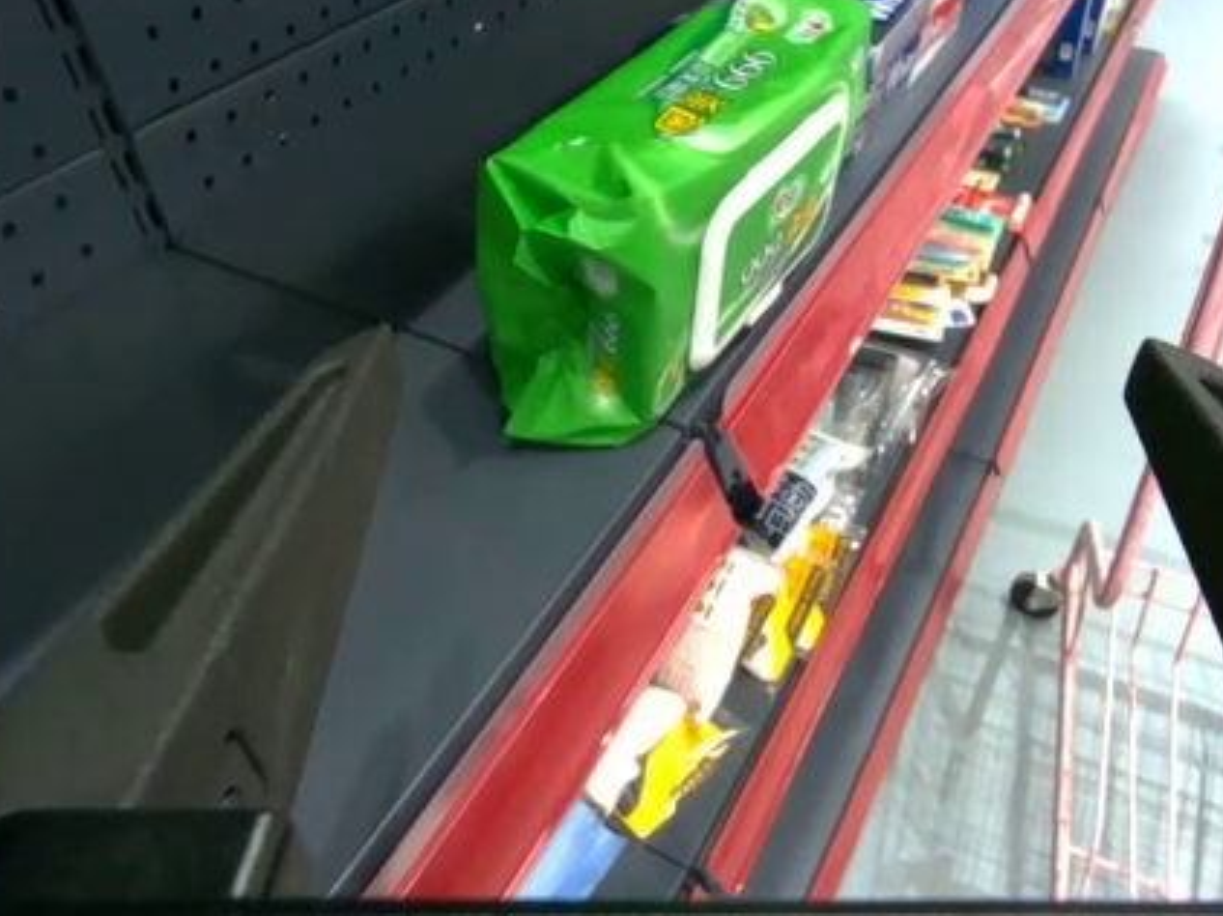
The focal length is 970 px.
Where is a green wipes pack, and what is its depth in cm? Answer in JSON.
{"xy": [688, 192], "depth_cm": 29.9}
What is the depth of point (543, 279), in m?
0.30
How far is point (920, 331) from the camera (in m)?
1.02
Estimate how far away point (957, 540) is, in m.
1.31
